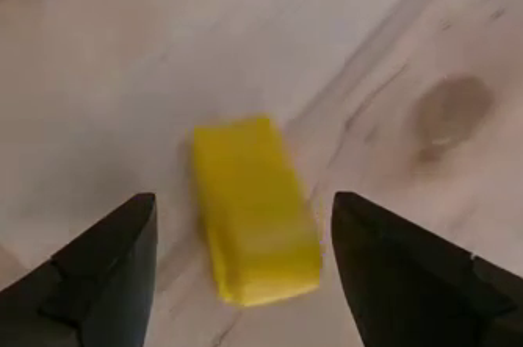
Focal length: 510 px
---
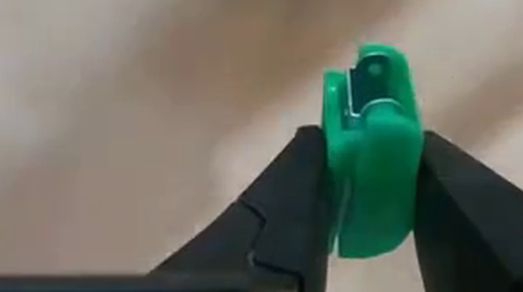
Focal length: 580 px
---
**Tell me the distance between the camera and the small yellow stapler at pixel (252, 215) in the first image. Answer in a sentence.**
It's roughly 4.1 inches from the lens.

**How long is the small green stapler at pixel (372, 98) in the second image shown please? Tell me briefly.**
1.4 inches end to end.

